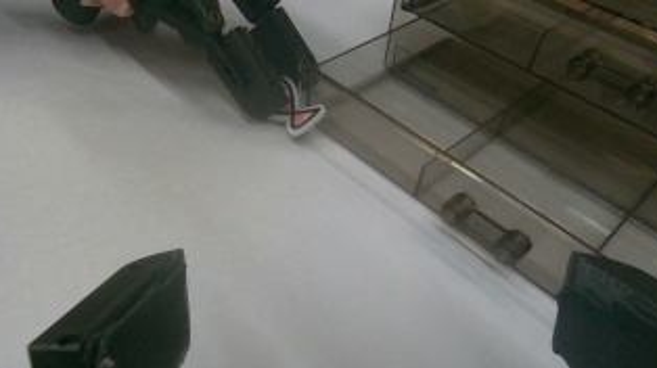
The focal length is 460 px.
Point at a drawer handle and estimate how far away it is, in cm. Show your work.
Location: (509, 245)
Opposite edges: (448, 201), (523, 255)
Span in the image = sqrt((523 - 448)^2 + (255 - 201)^2) = 92 px
Physical span: about 3.5 cm
Distance = focal length * physical span / span in the image = 460 * 3.5 / 92 = 17.5 cm
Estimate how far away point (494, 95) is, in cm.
22.9
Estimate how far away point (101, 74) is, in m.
0.247
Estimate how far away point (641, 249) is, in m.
0.194
